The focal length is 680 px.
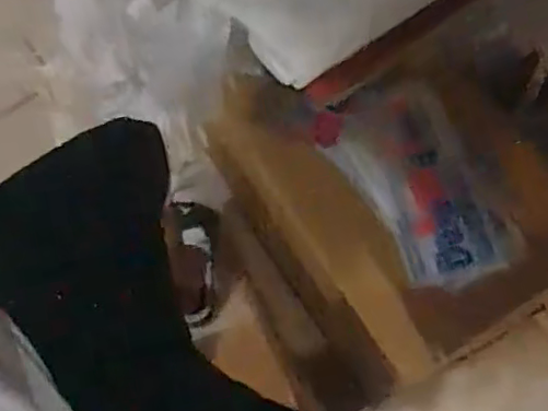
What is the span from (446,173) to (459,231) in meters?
0.069

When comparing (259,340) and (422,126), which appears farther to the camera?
(259,340)

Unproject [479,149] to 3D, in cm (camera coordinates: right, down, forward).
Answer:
(23.3, -6.4, 77.3)

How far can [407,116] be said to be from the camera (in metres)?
0.800

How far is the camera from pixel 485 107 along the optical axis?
76.5 centimetres

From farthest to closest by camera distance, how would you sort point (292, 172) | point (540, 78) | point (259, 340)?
point (259, 340), point (292, 172), point (540, 78)

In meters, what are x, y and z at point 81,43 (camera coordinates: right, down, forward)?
(-0.182, -0.154, 0.636)

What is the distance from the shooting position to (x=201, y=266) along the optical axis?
4.124ft

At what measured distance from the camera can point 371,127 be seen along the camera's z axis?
32.11 inches

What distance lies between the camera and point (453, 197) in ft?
2.571

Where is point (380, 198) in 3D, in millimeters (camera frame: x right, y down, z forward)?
(127, -9, 813)

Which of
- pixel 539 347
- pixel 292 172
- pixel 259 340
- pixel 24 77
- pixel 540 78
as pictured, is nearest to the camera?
pixel 540 78

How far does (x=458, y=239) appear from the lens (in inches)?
30.57

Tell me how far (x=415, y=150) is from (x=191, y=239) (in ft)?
1.876

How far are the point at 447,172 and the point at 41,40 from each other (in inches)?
41.13

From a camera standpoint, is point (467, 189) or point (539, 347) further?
point (539, 347)

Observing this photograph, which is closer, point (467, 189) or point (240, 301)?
point (467, 189)

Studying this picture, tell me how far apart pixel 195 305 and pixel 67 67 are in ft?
1.981

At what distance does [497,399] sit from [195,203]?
63.1 centimetres

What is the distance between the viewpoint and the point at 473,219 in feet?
2.538

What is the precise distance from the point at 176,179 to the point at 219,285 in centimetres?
23.6

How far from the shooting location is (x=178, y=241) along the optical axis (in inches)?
49.61

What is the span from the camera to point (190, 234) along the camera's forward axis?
4.127ft
